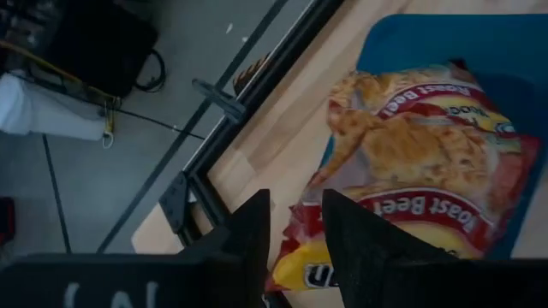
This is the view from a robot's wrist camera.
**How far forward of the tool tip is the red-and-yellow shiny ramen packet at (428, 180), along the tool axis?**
Looks like 5.1 centimeters.

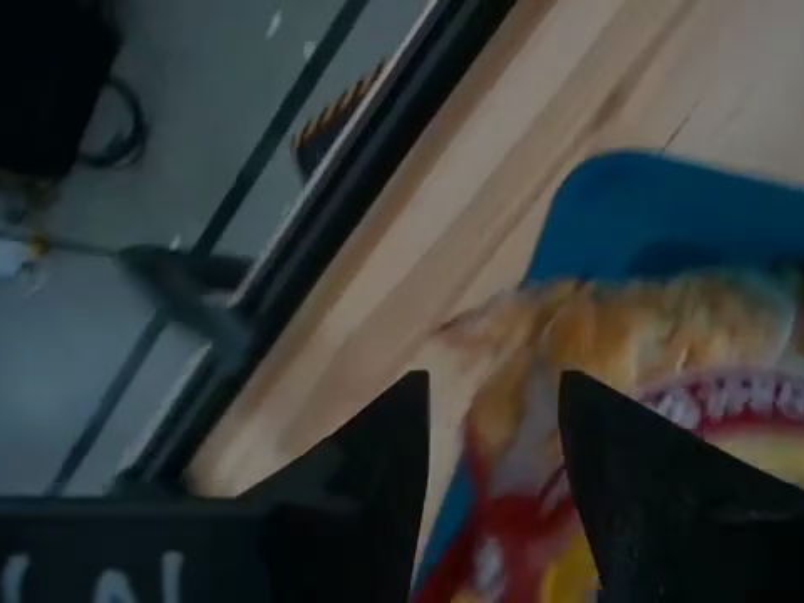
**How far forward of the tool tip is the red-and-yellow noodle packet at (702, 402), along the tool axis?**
Looks like 1.2 centimeters.

